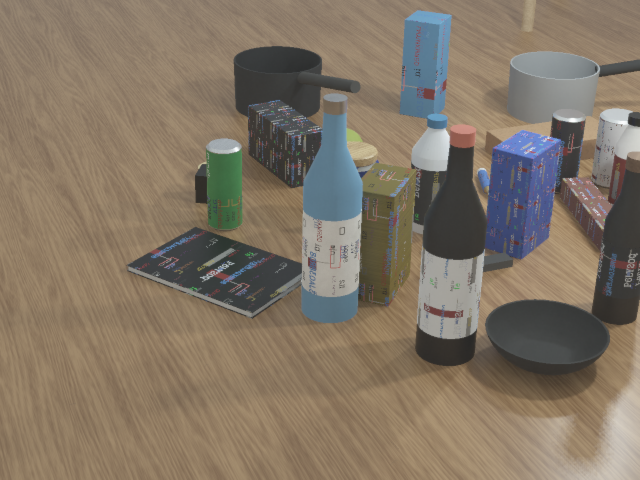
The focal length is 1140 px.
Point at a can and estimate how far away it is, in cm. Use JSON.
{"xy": [224, 184], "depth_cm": 170.2}
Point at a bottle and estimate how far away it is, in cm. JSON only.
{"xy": [452, 260], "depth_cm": 135.4}
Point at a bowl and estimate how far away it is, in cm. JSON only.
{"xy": [547, 336], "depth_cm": 147.8}
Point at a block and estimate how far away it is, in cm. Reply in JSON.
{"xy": [497, 262], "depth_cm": 164.4}
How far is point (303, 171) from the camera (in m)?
1.884
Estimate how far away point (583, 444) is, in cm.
128.5
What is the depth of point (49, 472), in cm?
122.2
